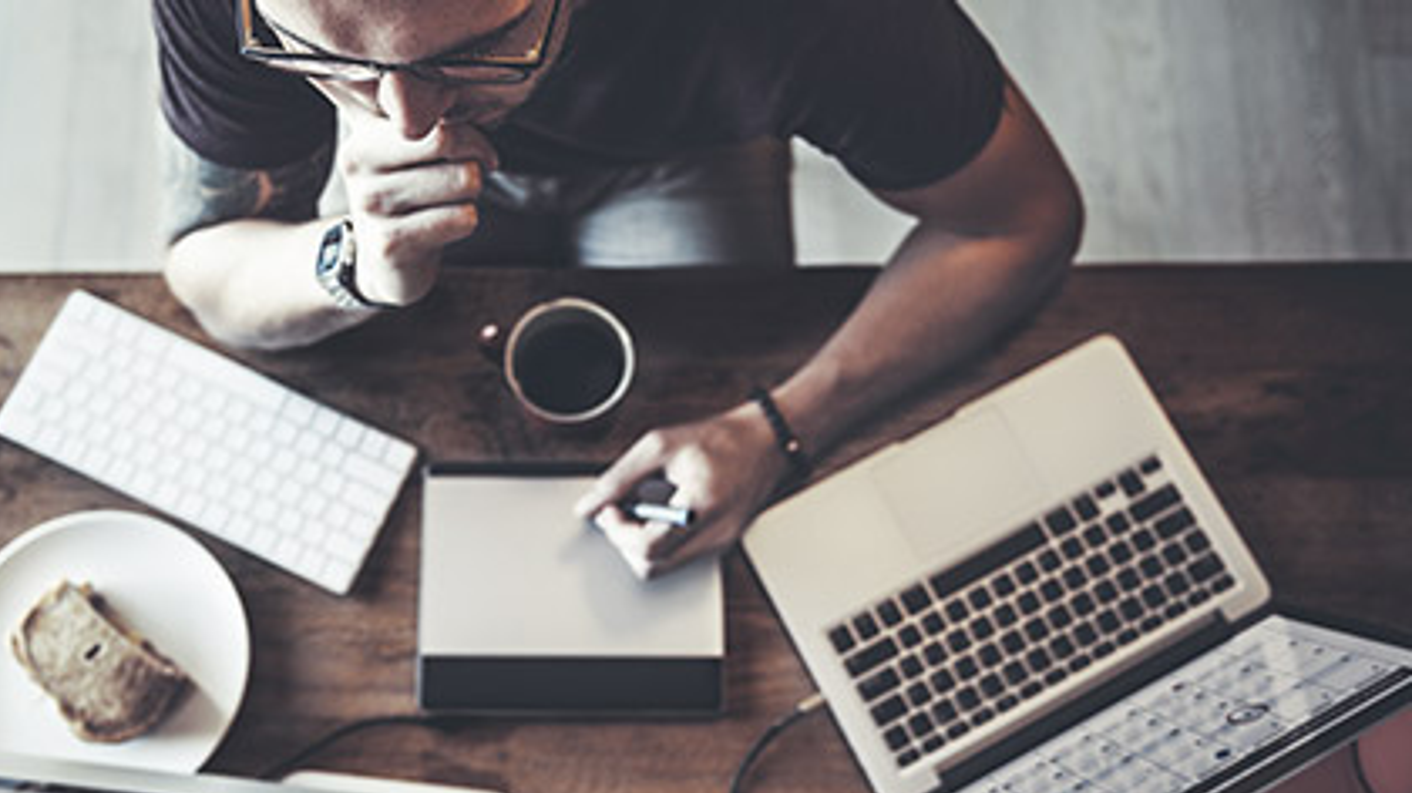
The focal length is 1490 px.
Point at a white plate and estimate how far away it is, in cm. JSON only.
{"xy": [139, 599], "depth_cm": 106.8}
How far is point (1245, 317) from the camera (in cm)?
113.6
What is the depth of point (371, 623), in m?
1.09
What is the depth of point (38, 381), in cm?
110.4
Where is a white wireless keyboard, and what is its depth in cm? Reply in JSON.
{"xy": [206, 441], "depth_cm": 109.8}
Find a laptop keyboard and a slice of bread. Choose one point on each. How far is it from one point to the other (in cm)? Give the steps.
Laptop keyboard: pixel (1030, 609), depth ≈ 108.9 cm
Slice of bread: pixel (95, 666), depth ≈ 102.3 cm
Difference in the image plane ≈ 65.9 cm
Depth difference = 108.9 - 102.3 = 6.6 cm
Distance = √(difference in the image plane² + depth difference²) = √(65.9² + 6.6²) = 66.2 cm
